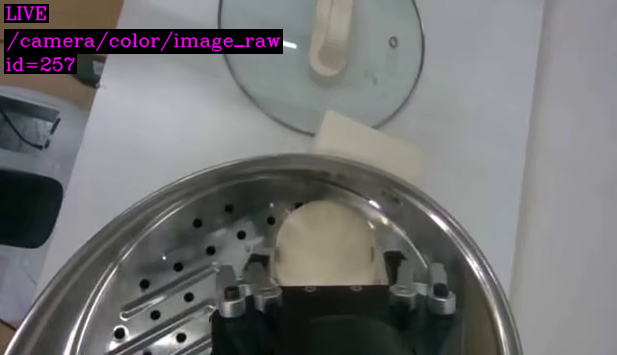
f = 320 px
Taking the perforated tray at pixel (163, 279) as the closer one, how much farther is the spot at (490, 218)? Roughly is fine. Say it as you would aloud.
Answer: twenty-three centimetres
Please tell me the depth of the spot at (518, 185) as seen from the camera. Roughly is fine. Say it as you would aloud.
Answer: forty-seven centimetres
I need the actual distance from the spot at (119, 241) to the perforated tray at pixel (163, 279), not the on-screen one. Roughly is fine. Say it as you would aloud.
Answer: four centimetres
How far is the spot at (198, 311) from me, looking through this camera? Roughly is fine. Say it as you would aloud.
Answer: twenty-three centimetres
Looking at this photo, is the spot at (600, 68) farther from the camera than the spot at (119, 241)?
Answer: yes
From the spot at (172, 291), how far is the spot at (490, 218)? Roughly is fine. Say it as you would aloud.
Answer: forty-two centimetres
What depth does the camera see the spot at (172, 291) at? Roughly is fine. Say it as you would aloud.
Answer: twenty-three centimetres
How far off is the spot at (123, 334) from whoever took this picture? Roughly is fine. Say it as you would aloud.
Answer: twenty-two centimetres
